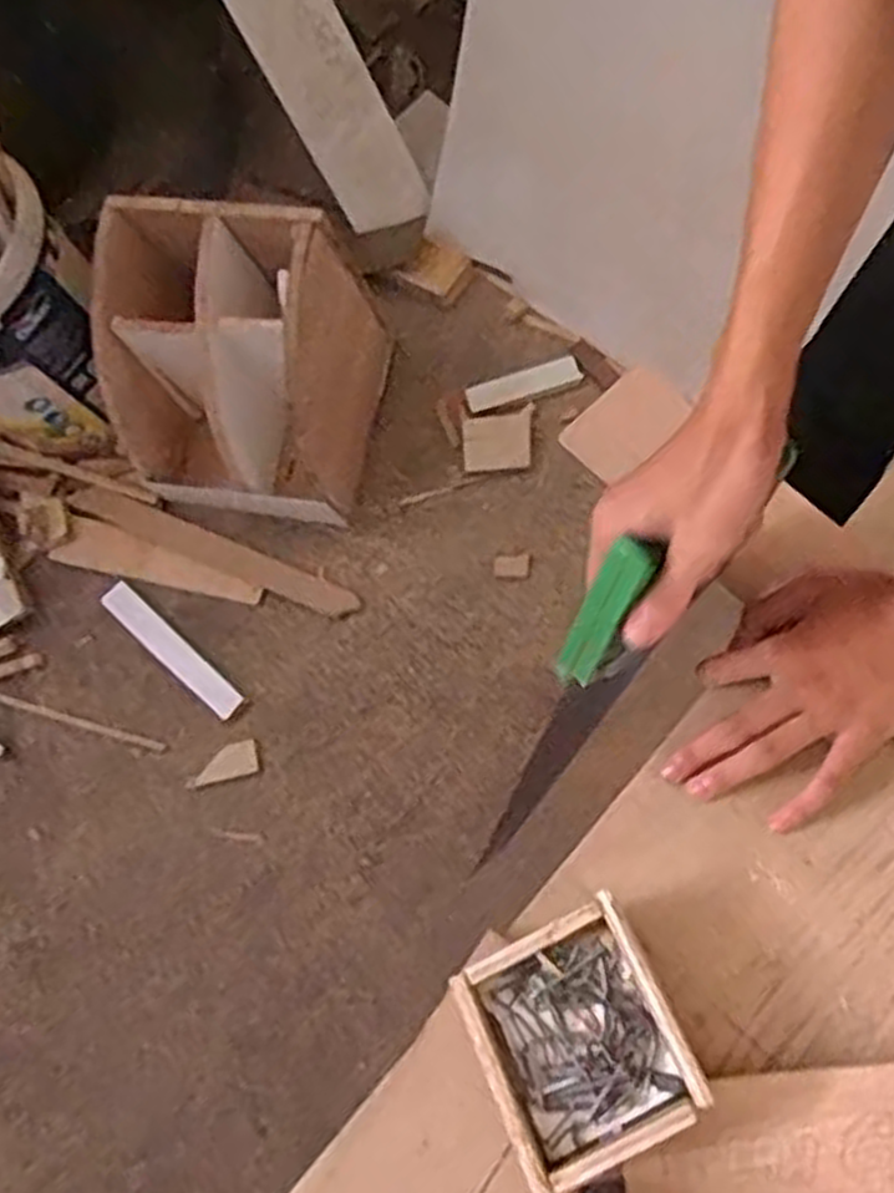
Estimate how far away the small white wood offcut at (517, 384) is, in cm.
146.6
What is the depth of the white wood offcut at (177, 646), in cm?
138.1
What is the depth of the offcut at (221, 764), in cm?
134.8
